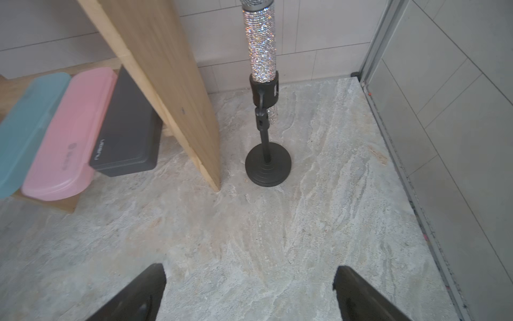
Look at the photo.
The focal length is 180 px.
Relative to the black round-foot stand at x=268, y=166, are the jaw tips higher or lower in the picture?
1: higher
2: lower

2

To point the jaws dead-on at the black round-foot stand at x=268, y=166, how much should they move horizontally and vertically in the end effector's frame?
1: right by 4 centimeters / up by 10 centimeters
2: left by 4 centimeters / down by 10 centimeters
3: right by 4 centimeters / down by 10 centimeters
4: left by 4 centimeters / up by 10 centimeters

3

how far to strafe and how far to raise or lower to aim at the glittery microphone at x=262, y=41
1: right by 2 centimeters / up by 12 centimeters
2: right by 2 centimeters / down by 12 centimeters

1

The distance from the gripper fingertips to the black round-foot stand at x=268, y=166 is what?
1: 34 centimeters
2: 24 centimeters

1

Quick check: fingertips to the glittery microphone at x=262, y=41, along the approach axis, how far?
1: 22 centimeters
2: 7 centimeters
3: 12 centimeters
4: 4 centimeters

1

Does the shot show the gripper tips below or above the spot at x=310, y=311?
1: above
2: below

1

